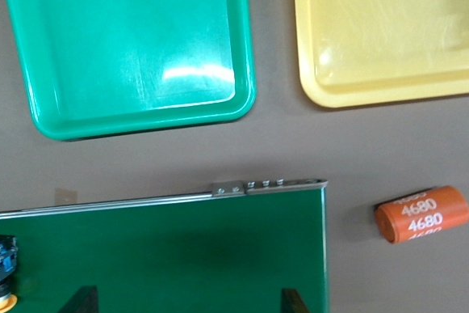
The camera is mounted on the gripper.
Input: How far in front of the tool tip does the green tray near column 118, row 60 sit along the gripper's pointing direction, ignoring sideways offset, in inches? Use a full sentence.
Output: Moving straight along its axis, the tool tip reaches the level of the green tray near column 118, row 60 after 8.5 inches.
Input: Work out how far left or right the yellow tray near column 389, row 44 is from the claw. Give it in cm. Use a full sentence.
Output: The side-to-side move that centers the gripper on the yellow tray near column 389, row 44 is 20.5 centimetres to the right.
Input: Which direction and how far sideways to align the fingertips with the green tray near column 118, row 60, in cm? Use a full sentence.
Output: To line the gripper up with the green tray near column 118, row 60, it needs to move 9.6 centimetres to the left.
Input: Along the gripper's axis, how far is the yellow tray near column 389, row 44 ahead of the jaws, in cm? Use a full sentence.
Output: Moving straight along its axis, the tool tip reaches the level of the yellow tray near column 389, row 44 after 19.5 centimetres.
